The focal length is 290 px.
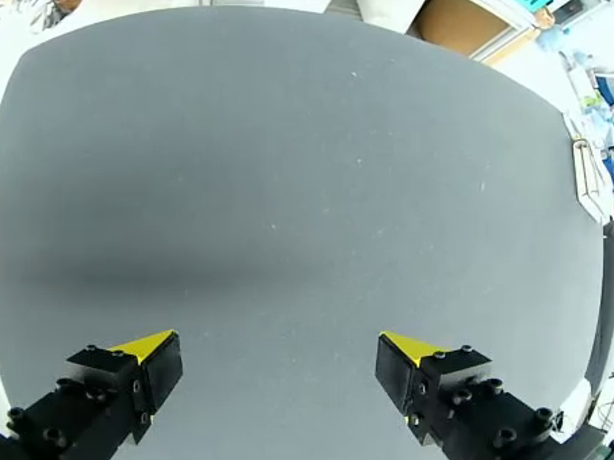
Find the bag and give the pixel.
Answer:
(587, 177)

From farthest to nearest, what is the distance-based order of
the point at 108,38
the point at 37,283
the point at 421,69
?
1. the point at 421,69
2. the point at 108,38
3. the point at 37,283

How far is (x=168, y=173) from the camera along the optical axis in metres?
0.214

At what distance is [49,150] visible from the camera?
0.182m

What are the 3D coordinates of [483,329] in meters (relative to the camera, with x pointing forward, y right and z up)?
(0.291, 0.222, -0.119)

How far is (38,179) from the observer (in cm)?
17.8

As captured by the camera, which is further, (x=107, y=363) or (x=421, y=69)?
(x=421, y=69)

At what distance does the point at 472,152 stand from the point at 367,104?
149mm

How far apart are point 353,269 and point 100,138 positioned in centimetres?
25.8

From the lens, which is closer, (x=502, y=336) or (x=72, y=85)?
(x=72, y=85)

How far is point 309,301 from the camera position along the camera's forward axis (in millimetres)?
237

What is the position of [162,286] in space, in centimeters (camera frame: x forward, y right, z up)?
(20.7, -11.5, -4.5)

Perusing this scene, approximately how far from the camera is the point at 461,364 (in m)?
0.069

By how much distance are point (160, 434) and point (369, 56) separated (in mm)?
447

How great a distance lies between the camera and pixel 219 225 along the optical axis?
0.222 m

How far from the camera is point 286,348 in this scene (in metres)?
0.230

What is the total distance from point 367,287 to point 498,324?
0.706 ft

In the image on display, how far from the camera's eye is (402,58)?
0.283m
